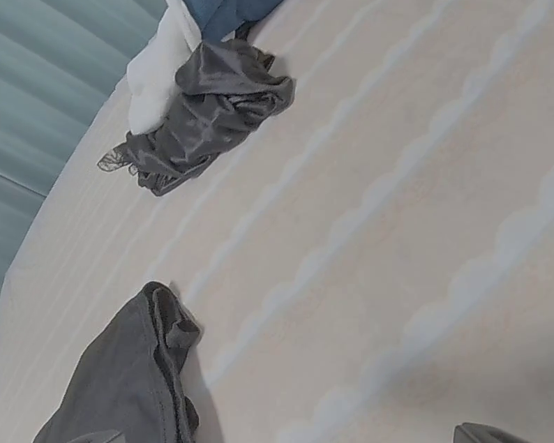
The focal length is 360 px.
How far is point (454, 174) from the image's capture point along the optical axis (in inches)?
6.65

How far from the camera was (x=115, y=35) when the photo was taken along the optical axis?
4.505 ft

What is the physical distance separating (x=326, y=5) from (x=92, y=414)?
0.443 m

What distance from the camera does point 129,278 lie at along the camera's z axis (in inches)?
14.89

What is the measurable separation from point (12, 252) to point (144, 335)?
196.9 cm

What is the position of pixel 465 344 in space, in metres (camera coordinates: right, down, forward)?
(0.076, 0.048, 0.131)

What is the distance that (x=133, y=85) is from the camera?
0.405 meters

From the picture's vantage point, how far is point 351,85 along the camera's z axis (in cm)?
26.0

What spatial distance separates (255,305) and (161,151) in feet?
0.748

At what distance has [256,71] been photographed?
30.8 cm

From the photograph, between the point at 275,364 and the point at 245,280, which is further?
the point at 245,280

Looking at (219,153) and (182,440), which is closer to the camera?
(182,440)

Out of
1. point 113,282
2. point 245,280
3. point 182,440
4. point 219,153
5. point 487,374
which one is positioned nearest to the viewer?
point 487,374

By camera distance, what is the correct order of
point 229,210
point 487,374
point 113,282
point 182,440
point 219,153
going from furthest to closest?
point 113,282 → point 219,153 → point 229,210 → point 182,440 → point 487,374

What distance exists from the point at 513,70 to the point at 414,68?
0.067 metres

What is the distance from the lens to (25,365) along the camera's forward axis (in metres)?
0.583

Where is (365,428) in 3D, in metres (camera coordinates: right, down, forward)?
(0.039, 0.090, 0.141)

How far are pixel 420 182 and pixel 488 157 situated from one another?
0.037 meters

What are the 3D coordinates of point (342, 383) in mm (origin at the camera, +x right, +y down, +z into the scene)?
(31, 76, 160)

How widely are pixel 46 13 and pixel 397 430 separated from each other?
1737mm

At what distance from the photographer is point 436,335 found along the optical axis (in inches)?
5.53

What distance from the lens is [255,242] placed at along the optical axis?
25.4cm

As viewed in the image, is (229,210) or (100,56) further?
(100,56)
